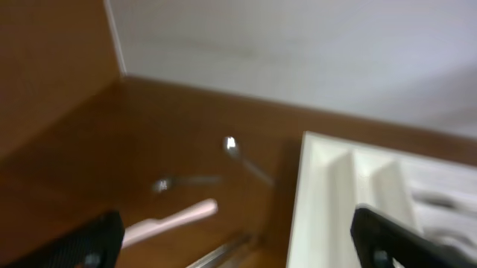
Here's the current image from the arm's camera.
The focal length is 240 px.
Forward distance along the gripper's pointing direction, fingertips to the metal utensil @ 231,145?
388 mm
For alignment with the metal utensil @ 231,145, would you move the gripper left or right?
Left
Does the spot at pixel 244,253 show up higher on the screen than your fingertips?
No
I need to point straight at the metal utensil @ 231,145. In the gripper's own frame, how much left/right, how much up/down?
Left: 18 mm; down: 179 mm
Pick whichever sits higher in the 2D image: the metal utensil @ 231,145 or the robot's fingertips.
The metal utensil @ 231,145
